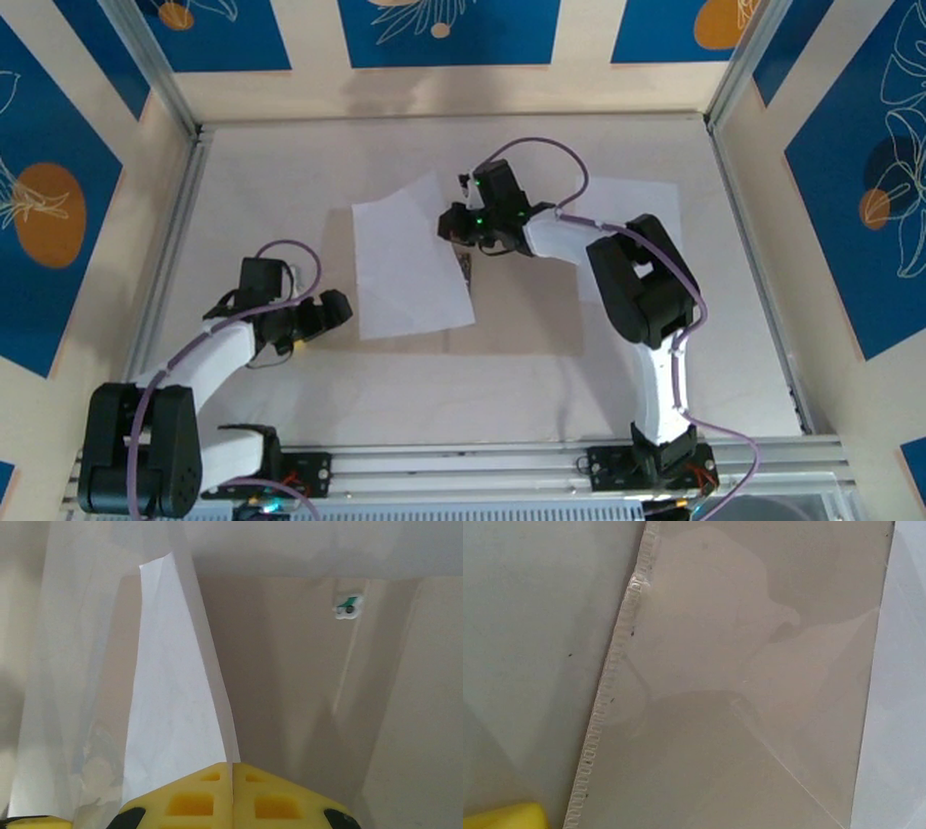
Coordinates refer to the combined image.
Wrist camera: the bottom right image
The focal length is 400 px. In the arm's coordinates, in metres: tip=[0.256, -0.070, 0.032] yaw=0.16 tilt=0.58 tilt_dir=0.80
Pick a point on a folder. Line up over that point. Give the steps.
Folder: pixel (708, 733)
Spot straight below the gripper: (704, 793)
Gap right in the picture ≈ 0.001 m
Gap up in the picture ≈ 0.016 m
Picture right, in the arm's axes = (cos(yaw), sin(yaw)) = (cos(0.16), sin(0.16)) = (0.987, 0.159)
Picture up, in the arm's axes = (-sin(yaw), cos(yaw)) = (-0.159, 0.987)
Move = gap right · picture right + gap up · picture up = 0.001 · (0.987, 0.159) + 0.016 · (-0.159, 0.987) = (-0.002, 0.016) m
Target = tip + move = (0.256, -0.070) + (-0.002, 0.016) = (0.254, -0.054) m
Length of the move = √((-0.002)² + 0.016²) = 0.016 m
Lined up before the move (within 0.02 m)? 0.016 < 0.02, so yes
